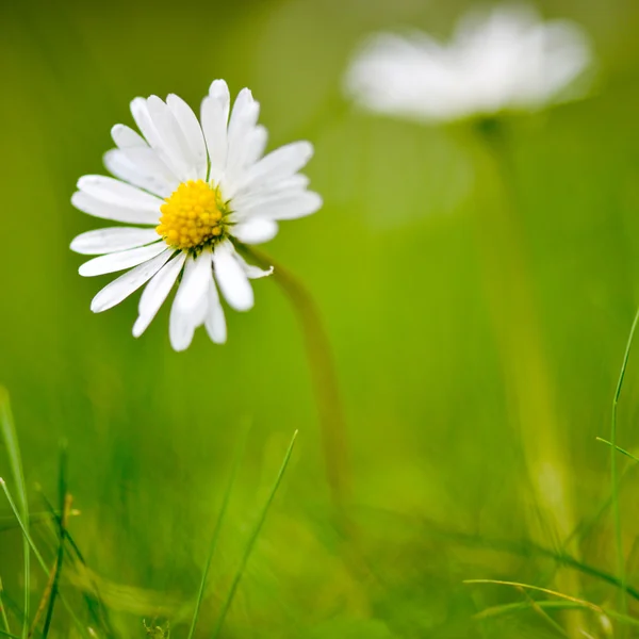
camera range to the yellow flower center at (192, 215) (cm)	9.0
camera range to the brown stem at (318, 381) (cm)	10.3
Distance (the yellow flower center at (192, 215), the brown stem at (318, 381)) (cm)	2.3
